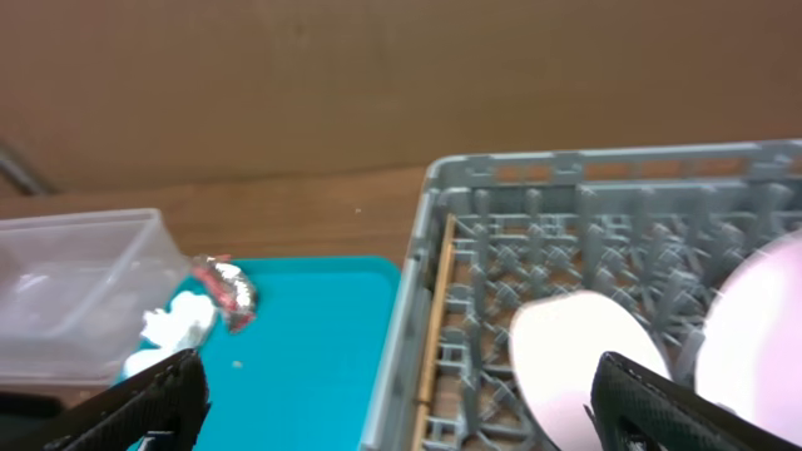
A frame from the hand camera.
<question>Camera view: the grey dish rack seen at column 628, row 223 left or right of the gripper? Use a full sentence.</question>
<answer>Measured against the claw, the grey dish rack lies right.</answer>
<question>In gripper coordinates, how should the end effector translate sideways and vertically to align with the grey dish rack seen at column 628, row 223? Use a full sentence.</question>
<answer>The sideways and vertical offset from the gripper's axis to the grey dish rack seen at column 628, row 223 is 25.4 centimetres to the right and 11.5 centimetres down.</answer>
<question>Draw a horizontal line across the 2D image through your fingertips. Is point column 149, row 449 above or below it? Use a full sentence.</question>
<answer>Point column 149, row 449 appears below the fingertips in the 2D image.</answer>
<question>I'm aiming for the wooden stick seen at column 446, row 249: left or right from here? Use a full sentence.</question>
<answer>The wooden stick seen at column 446, row 249 lies to the gripper's right.</answer>
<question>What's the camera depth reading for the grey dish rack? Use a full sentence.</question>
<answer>The z-distance from the camera to the grey dish rack is 44.9 centimetres.</answer>
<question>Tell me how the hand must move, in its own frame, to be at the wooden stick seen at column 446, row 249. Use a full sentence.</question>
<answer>In the gripper's own frame, the offset from the fingertips to the wooden stick seen at column 446, row 249 is 5.3 centimetres to the right, 14.7 centimetres down and 33.6 centimetres forward.</answer>
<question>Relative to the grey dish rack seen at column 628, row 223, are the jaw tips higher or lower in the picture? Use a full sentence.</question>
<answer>The jaw tips are lower in the picture.</answer>
